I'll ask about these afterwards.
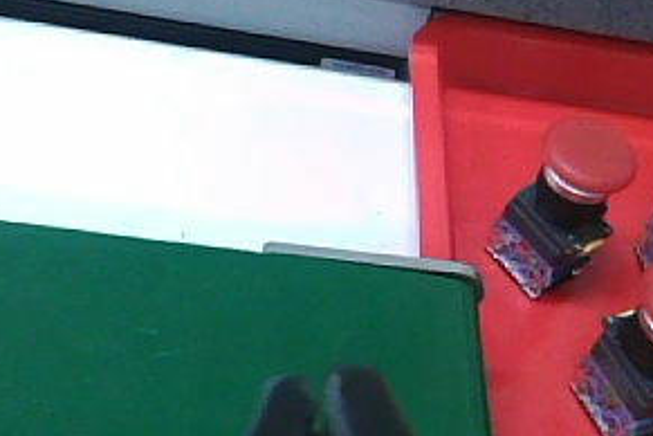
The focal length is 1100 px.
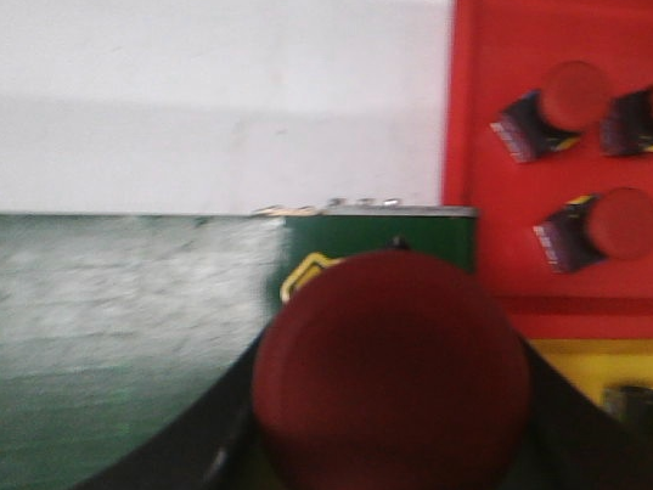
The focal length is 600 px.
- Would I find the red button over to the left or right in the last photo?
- right
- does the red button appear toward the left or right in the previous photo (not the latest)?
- right
